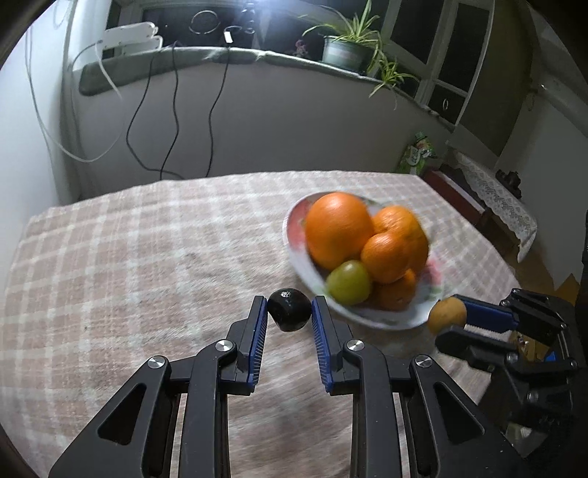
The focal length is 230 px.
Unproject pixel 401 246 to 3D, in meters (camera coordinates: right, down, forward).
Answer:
(0.078, 0.002, 0.146)

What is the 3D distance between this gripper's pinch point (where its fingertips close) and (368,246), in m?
0.071

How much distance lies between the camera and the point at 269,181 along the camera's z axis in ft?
1.023

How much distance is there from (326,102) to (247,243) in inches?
21.19

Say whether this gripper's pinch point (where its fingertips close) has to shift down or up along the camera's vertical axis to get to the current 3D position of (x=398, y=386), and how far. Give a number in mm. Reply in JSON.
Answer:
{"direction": "down", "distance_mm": 17}

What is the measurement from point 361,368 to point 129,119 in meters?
0.553

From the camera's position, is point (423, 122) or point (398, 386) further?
point (423, 122)

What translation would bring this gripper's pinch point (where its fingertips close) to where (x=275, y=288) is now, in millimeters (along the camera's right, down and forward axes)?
(-12, 3, 62)

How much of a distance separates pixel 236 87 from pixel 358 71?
1.319 ft

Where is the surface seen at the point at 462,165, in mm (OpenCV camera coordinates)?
(992, -452, 959)

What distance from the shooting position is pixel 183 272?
181 mm

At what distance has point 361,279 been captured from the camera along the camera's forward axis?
0.501 ft

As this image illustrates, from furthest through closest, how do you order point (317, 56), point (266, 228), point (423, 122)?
point (317, 56) → point (423, 122) → point (266, 228)

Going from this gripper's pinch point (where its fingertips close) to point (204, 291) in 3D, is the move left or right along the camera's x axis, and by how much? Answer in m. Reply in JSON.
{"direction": "left", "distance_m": 0.070}

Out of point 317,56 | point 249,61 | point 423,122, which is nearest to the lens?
point 249,61

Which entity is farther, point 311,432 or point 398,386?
point 311,432

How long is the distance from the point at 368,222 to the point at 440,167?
3.606ft

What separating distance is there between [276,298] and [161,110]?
19.03 inches

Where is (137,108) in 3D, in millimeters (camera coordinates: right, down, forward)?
(-322, -287, 332)

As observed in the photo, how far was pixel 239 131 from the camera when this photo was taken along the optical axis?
511 mm

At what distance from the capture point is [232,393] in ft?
0.219

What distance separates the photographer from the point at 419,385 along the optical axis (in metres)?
0.054

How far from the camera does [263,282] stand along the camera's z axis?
19.4 centimetres

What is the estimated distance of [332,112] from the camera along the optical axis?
22.81 inches

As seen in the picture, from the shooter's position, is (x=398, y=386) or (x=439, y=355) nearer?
(x=398, y=386)

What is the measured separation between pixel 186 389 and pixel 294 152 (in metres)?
0.660

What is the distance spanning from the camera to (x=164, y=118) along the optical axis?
381mm
